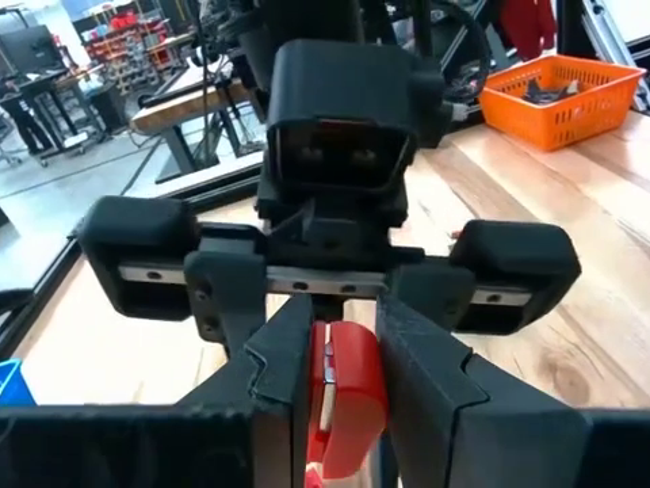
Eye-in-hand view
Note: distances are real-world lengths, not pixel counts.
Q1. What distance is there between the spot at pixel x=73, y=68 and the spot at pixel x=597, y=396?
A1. 4758 mm

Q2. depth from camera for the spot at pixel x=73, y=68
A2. 3931 mm

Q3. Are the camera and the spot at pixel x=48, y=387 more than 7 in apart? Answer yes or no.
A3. yes

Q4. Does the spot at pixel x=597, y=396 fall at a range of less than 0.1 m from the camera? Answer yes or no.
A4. no

